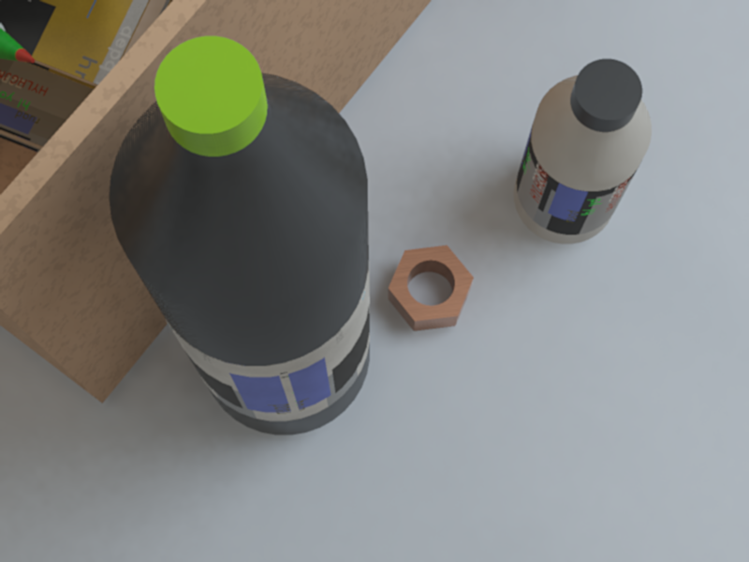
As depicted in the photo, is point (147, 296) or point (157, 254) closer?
point (157, 254)

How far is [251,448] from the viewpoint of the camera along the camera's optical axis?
24.44 inches

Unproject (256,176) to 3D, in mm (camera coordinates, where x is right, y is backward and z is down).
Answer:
(-35, -363, -31)

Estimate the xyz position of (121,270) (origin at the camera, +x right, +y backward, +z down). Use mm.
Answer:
(-111, -535, -5)

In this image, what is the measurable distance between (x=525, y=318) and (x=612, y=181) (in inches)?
4.03

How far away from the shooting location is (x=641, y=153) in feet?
1.86

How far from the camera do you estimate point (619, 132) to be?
0.55 metres

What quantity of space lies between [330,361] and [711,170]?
0.897 feet

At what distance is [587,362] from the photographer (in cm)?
63.4

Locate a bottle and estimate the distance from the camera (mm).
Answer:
[251, 234], 377 mm

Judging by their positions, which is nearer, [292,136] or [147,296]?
[292,136]

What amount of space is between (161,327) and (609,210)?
0.780 feet

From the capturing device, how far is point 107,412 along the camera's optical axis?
2.054ft

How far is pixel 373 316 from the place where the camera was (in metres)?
0.64

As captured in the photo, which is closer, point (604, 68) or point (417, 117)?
point (604, 68)

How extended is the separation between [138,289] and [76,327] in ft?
0.15

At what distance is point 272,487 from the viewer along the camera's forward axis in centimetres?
61.5

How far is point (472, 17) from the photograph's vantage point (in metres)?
0.69
